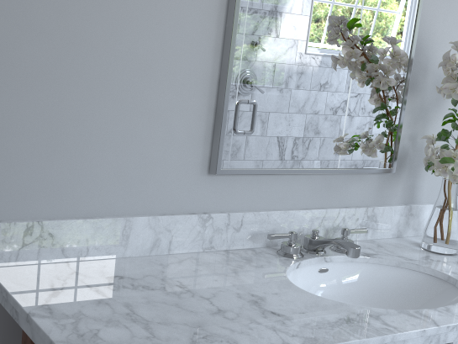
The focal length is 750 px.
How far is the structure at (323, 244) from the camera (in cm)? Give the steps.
Endpoints: (268, 234), (359, 233)
Physical size ≈ 26.9 cm
Size in the image = √((359 − 268)² + (234 − 233)²) = 91 px
Depth = focal length × physical size / size in the image = 750 × 26.9 / 91 = 221.7 cm
